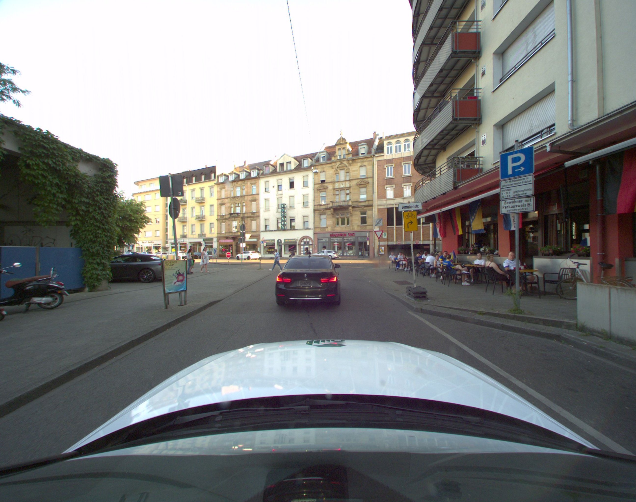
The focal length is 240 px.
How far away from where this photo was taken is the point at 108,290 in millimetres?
9133

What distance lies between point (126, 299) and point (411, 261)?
579 inches

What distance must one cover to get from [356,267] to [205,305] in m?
15.1

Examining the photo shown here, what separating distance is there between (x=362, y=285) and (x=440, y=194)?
18.0 ft

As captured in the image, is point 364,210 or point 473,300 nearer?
point 473,300

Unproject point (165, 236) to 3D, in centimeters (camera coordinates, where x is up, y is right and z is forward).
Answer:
(316, -3940, 5975)

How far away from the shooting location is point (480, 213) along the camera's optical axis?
10165 mm

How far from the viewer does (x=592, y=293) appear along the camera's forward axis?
4.18m

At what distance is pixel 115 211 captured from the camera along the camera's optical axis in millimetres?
9603

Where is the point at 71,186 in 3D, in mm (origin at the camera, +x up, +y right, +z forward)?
(2079, -8399, 7968)

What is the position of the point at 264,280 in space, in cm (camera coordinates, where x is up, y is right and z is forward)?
(-164, -312, 1278)

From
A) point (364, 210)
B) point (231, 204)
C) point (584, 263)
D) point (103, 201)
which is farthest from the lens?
point (231, 204)

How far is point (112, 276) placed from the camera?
956 centimetres

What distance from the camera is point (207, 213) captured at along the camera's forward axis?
5255 centimetres

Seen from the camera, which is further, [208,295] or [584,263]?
[208,295]

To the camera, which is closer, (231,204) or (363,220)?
(363,220)

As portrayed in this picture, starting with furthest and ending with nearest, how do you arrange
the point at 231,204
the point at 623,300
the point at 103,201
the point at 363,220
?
1. the point at 231,204
2. the point at 363,220
3. the point at 103,201
4. the point at 623,300

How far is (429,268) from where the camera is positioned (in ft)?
39.9

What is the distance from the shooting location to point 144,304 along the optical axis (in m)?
6.68

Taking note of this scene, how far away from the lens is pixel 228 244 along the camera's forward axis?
50.3 metres

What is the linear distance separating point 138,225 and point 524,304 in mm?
27277

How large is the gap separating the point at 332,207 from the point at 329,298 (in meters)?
35.3

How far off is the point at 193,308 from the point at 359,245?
36.3m
